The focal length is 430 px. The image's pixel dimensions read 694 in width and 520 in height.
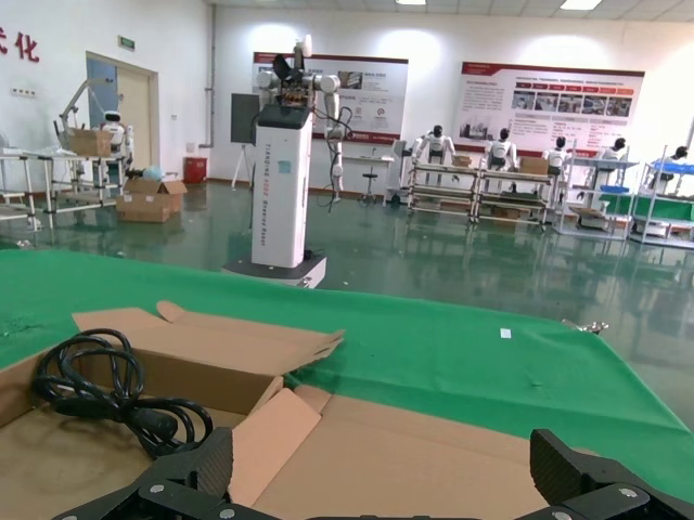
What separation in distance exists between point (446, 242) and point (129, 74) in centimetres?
470.2

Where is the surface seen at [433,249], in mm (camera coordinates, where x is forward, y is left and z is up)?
(4416, -869, 133)

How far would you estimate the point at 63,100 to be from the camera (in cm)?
485.1

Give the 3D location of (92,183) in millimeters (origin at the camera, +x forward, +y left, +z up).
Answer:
(4942, 3011, 927)

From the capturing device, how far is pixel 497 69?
605.7 cm

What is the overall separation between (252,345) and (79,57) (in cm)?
588.7

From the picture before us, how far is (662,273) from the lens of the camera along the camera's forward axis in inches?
162.78

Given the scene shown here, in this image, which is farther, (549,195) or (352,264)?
(549,195)

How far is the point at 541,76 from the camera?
19.508 ft

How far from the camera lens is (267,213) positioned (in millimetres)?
2549

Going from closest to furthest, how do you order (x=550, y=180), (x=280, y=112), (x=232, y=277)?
(x=232, y=277), (x=280, y=112), (x=550, y=180)

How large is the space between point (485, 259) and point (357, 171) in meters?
3.087

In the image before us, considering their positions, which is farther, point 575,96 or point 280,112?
point 575,96

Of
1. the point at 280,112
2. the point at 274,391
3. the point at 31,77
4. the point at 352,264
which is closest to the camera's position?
the point at 274,391

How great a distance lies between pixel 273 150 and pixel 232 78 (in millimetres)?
5094

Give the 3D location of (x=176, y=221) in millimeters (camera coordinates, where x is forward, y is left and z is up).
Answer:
(4787, 1956, 464)

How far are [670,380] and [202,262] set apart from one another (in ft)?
10.611

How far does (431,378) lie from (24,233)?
4.531 m

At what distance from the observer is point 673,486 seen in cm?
38.6

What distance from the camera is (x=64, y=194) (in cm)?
482.7

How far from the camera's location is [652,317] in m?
3.000

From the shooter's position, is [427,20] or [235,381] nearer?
[235,381]

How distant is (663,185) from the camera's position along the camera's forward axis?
5.128 m
